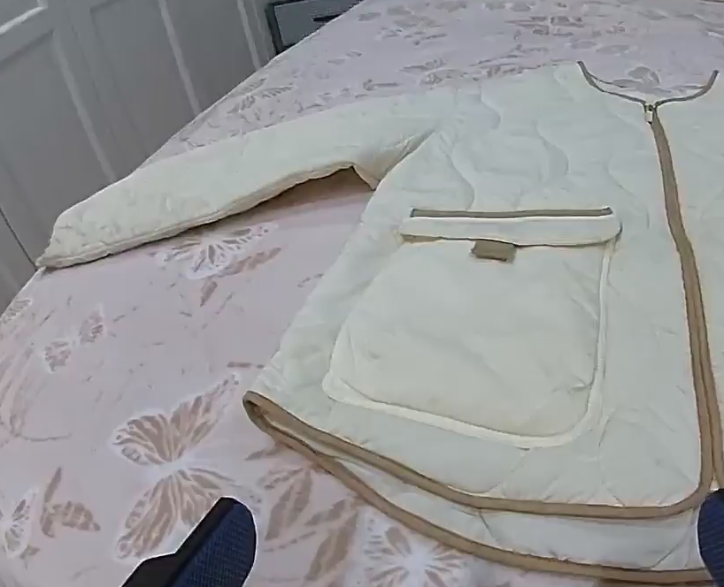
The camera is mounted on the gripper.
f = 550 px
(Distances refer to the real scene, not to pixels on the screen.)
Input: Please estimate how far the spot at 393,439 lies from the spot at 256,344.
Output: 146 millimeters
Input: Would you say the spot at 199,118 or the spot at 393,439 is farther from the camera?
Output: the spot at 199,118
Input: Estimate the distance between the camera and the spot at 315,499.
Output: 272 millimeters
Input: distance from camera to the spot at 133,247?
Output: 527 millimeters
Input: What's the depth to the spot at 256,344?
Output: 377 millimeters
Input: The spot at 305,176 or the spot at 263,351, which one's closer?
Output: the spot at 263,351
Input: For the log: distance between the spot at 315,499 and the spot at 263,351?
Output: 126 millimeters
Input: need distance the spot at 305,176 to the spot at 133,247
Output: 196 millimeters
